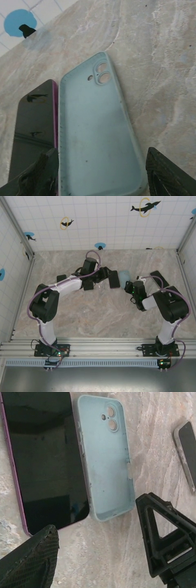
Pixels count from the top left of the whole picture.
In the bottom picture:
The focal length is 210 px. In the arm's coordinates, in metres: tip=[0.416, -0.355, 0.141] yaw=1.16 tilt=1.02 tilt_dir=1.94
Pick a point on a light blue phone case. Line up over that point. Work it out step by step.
Light blue phone case: pixel (106, 465)
Spot straight below the gripper: (12, 519)
Error right in the picture ≈ 0.108 m
Error up in the picture ≈ 0.059 m
Picture right, in the arm's axes = (cos(yaw), sin(yaw)) = (cos(1.16), sin(1.16)) = (0.399, 0.917)
Picture up, in the arm's axes = (-sin(yaw), cos(yaw)) = (-0.917, 0.399)
Move = error right × picture right + error up × picture up = 0.108 × (0.399, 0.917) + 0.059 × (-0.917, 0.399) = (-0.011, 0.123) m
Goal = tip + move = (0.416, -0.355) + (-0.011, 0.123) = (0.405, -0.232) m
Distance to move = √((-0.011)² + 0.123²) = 0.123 m
Lined up before moving (within 0.02 m)? 0.123 ≥ 0.02, so no
